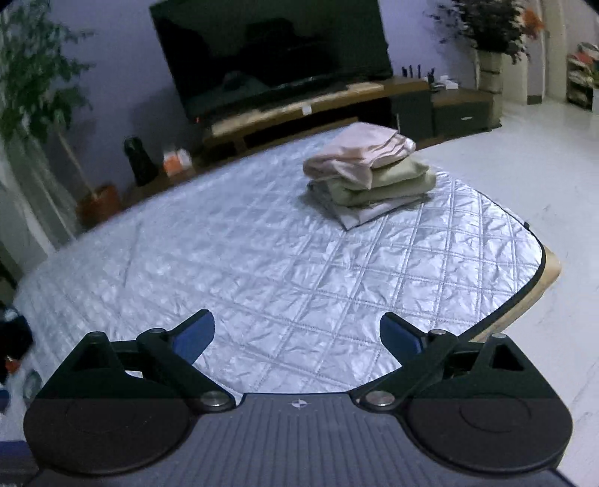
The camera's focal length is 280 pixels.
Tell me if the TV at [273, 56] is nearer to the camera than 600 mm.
no
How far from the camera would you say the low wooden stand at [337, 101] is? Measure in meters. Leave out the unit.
1.122
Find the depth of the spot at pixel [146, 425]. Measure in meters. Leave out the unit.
0.043
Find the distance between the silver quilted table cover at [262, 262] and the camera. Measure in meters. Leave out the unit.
0.407
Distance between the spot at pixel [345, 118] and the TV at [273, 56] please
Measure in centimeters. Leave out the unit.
45.8
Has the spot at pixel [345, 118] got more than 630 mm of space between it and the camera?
yes
